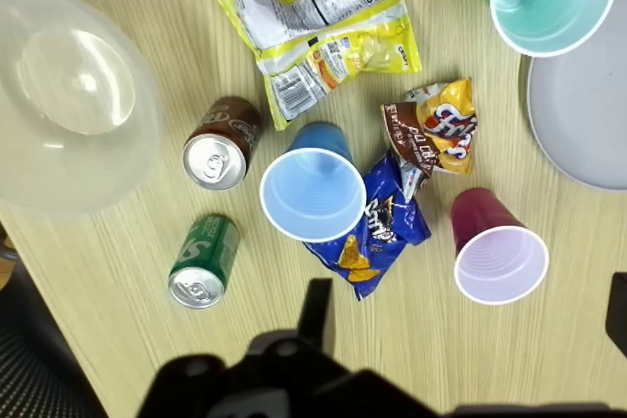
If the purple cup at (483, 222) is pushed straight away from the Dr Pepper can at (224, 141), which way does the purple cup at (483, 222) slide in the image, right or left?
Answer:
right
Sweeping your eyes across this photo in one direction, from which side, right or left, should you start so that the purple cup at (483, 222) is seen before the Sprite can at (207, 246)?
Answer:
right
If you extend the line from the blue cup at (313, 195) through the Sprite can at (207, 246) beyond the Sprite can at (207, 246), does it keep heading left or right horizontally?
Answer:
left
